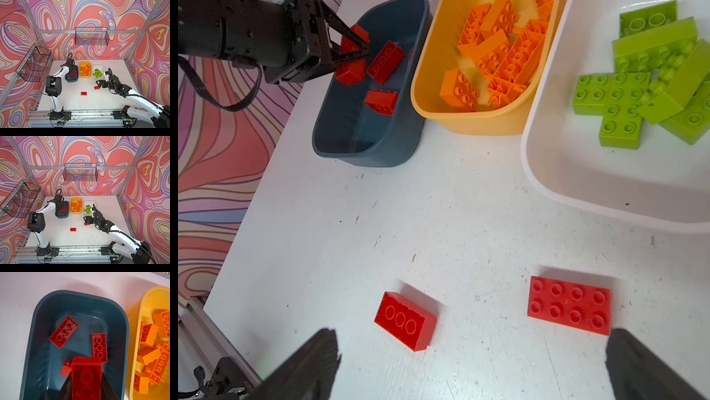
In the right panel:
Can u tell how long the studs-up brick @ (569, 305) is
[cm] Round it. 6 centimeters
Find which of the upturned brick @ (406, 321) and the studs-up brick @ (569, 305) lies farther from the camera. the upturned brick
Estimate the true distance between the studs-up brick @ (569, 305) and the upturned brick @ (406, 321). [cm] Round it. 16 centimeters
